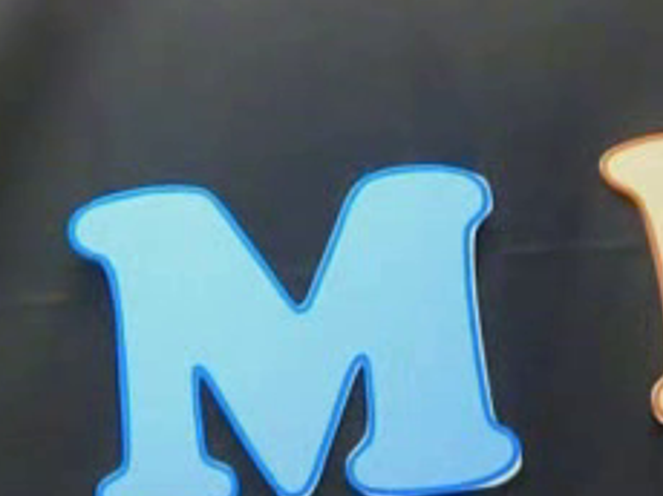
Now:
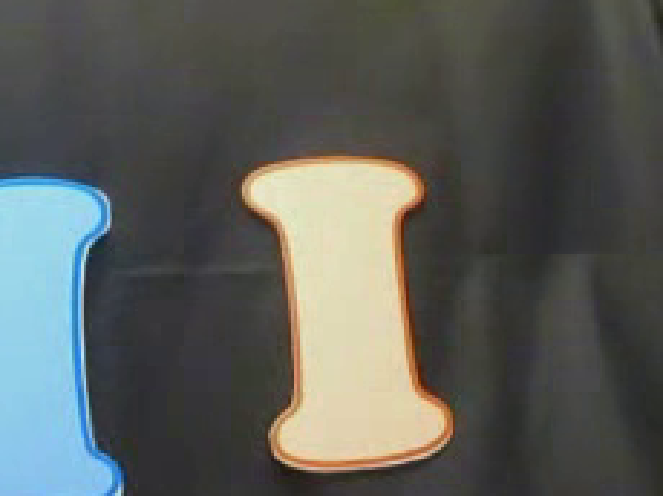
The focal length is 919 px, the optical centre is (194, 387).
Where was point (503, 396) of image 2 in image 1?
out of view
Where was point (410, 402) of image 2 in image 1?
out of view
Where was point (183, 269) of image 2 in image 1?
[557, 246]
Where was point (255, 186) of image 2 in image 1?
[611, 163]
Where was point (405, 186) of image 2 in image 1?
out of view
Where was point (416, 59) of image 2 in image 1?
out of view
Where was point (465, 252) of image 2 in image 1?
out of view
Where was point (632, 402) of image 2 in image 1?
out of view
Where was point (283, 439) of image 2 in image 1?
out of view
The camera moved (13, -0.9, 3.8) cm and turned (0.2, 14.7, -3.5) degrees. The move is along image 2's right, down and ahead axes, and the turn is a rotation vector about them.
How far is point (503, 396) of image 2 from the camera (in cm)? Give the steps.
Same point in image 1: out of view, so can't triangulate
Depth ≈ 74.8 cm
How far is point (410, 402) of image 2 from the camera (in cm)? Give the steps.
Same point in image 1: out of view, so can't triangulate
Depth ≈ 73.1 cm
